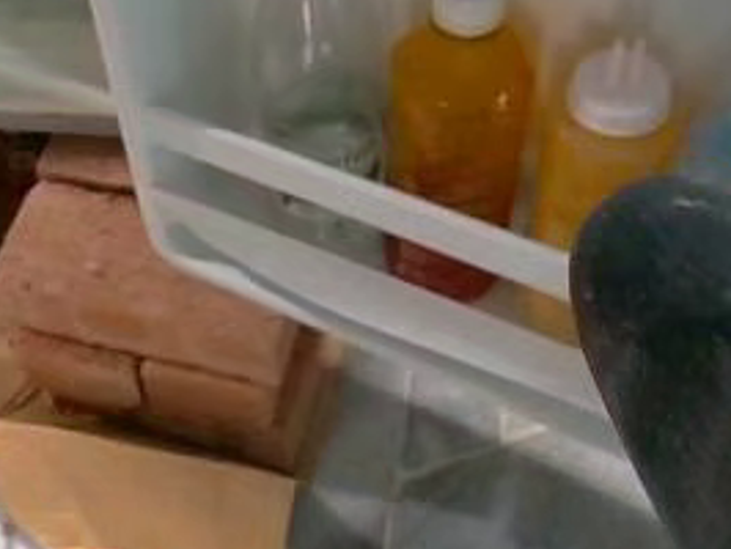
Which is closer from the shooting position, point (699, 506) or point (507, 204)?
point (699, 506)

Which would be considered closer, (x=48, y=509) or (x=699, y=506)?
(x=699, y=506)

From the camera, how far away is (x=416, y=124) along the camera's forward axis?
1.595 feet

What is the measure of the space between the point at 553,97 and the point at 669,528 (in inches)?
16.20

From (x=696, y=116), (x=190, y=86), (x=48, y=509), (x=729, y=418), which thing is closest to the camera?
(x=729, y=418)

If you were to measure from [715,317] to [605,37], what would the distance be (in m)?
0.388

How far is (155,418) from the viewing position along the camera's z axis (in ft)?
2.669

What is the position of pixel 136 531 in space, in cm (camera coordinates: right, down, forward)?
(-16.1, 18.0, 78.4)

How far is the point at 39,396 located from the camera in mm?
871

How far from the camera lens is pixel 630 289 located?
9.6cm

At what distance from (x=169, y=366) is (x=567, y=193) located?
364 millimetres

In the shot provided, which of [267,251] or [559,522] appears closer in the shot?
[267,251]

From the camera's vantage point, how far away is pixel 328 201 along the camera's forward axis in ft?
1.680

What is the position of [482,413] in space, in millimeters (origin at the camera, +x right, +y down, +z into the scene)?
(85, 104, 887)

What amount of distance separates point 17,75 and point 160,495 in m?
0.315

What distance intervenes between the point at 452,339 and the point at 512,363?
0.029 m

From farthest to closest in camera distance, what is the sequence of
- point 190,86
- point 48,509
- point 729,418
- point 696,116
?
point 48,509, point 190,86, point 696,116, point 729,418

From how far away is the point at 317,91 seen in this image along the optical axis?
522mm

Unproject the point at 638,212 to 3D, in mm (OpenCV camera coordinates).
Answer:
(23, -5, 100)

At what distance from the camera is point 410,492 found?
0.851m

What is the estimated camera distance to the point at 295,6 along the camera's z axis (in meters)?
0.493

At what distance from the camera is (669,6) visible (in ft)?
1.402

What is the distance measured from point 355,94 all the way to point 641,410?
433 mm
